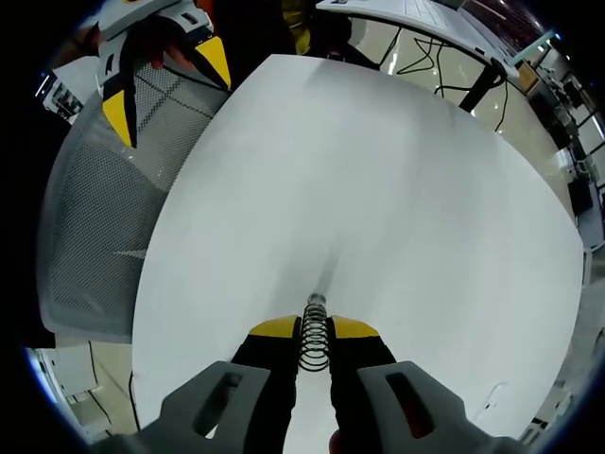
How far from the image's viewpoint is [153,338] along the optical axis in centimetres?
17.4

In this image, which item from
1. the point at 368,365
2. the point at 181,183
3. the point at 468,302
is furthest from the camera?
the point at 181,183

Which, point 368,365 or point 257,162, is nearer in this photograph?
point 368,365

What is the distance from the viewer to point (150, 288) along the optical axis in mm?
189

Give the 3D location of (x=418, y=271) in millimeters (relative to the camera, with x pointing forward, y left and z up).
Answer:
(185, -113, -43)

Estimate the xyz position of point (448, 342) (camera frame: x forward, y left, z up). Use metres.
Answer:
(0.165, -0.161, -0.131)

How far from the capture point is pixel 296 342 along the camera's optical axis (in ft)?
0.263

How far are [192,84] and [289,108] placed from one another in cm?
15.8

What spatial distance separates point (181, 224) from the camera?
20.4cm

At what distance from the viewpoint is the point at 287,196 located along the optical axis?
0.206 m

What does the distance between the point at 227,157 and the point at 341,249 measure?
0.567 feet

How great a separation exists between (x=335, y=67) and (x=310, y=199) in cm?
25.2

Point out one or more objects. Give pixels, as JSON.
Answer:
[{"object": "small metal coil spring", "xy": [314, 345]}]

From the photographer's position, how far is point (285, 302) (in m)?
0.184

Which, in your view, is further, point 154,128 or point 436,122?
point 436,122

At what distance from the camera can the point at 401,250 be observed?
19.1 centimetres

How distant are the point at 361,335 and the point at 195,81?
1.147ft

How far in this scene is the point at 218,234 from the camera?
0.656 ft
